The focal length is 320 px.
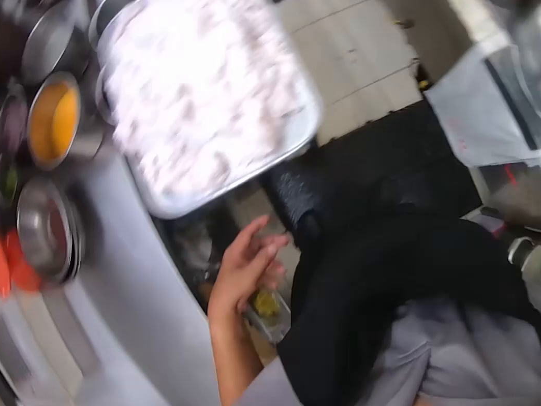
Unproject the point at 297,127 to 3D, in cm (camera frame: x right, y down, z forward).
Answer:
(4.4, -12.7, 52.6)

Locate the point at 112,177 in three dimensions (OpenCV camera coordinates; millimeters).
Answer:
(-350, -43, 631)

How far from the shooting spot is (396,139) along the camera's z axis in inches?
51.02

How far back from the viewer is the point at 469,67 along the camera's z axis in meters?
0.620

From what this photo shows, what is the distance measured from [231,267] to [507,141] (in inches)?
28.43

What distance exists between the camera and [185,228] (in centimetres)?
100.1

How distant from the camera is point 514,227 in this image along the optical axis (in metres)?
1.038

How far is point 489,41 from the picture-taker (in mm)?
532

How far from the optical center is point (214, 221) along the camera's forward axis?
3.580 ft

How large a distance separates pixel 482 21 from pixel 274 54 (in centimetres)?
50.4

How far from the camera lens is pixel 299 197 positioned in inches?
57.40

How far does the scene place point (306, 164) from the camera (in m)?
1.425

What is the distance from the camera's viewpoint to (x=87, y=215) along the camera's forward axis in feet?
2.078

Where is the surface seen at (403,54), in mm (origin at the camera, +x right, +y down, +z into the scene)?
(550, -641, 1166)
